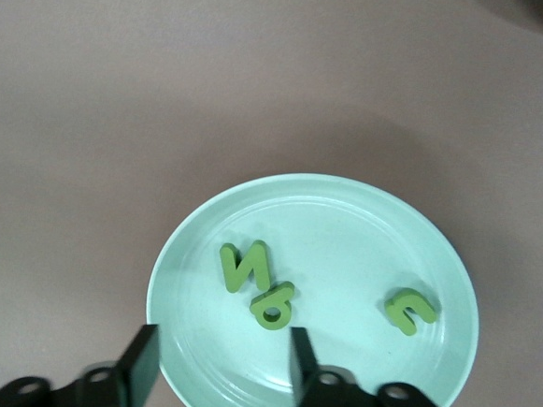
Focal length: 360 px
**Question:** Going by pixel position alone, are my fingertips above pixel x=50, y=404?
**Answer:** yes

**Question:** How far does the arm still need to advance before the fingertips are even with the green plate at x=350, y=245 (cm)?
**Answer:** 6.0 cm

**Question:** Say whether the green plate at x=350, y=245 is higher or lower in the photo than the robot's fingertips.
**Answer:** higher

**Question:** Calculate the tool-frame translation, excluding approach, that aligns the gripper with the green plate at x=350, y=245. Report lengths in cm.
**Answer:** 7.4 cm to the right and 4.0 cm up

